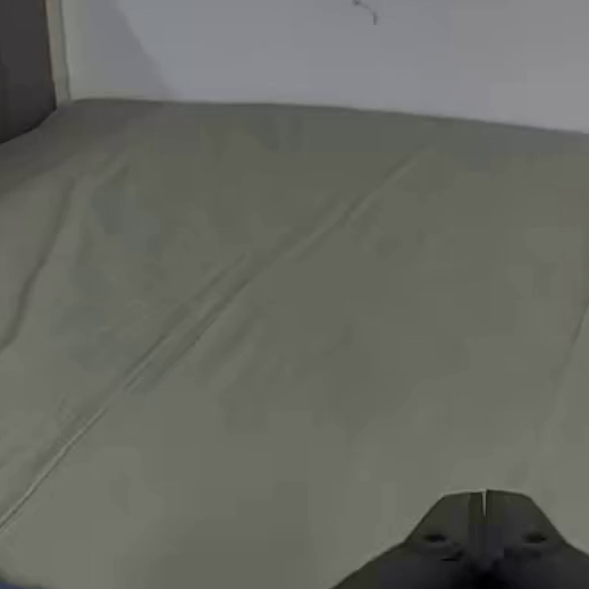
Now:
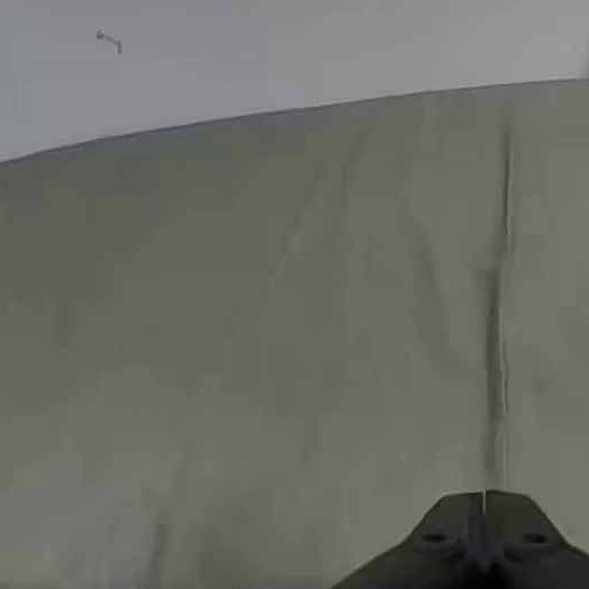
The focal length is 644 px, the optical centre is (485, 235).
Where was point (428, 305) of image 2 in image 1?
out of view
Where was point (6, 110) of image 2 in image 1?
[230, 52]
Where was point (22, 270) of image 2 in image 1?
[268, 238]
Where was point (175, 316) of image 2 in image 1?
[483, 343]
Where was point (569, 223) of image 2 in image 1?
out of view
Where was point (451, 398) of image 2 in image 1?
out of view
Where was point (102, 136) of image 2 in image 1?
[330, 105]
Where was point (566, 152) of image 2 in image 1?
out of view
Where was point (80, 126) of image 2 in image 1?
[308, 89]
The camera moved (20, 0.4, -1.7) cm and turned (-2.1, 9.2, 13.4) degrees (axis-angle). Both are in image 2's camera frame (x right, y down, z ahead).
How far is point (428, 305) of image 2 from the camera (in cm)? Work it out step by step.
Same point in image 1: out of view, so can't triangulate
Depth by eye ≈ 50.5 cm
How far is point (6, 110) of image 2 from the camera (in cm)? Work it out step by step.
Same point in image 1: (230, 52)
Lens distortion: too large to triangulate
Depth by eye ≈ 91.5 cm
